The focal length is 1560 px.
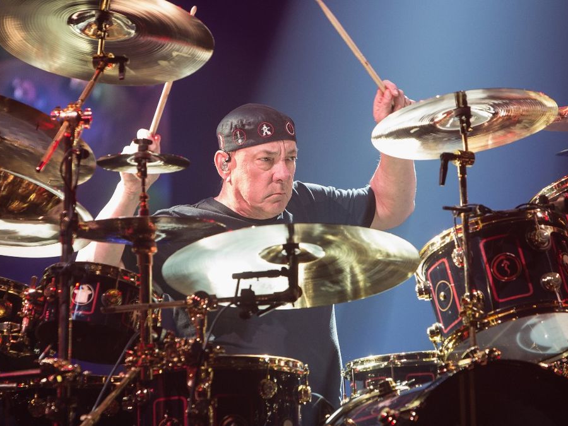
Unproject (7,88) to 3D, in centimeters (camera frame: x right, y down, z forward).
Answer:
(-153, -69, 861)

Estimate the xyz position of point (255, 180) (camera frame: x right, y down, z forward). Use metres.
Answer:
(-0.15, -0.17, 8.02)

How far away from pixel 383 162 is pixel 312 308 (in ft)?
3.27

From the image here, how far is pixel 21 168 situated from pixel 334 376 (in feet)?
7.55

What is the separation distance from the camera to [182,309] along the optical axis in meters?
7.46

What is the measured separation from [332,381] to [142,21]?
255 centimetres

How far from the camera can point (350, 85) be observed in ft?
32.1

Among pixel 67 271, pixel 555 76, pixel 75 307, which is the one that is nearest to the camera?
pixel 67 271

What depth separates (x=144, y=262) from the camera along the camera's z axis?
5.13 m

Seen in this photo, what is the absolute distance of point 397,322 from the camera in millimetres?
9571

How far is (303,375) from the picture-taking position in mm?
5805

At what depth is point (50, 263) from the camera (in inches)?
357

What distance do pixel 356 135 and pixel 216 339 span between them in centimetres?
287

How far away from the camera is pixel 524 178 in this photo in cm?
943

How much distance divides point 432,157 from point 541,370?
2.09 m

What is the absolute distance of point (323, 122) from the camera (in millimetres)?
9789

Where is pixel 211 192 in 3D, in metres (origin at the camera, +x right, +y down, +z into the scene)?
(-0.43, -0.12, 9.27)

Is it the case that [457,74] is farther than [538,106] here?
Yes

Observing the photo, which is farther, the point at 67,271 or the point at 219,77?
the point at 219,77

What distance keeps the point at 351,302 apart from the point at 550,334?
350 cm

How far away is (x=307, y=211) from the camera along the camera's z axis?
8.58 m

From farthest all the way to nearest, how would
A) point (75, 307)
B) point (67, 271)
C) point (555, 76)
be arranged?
point (555, 76), point (75, 307), point (67, 271)
